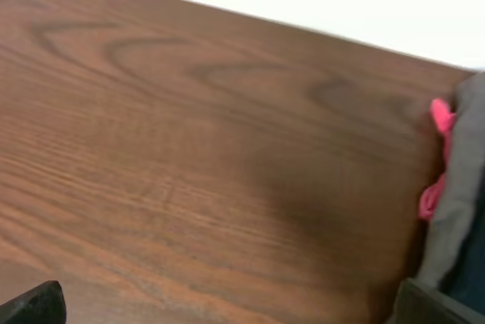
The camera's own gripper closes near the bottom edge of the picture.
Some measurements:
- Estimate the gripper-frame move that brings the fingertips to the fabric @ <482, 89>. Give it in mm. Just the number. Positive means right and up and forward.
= (265, 17, 289)
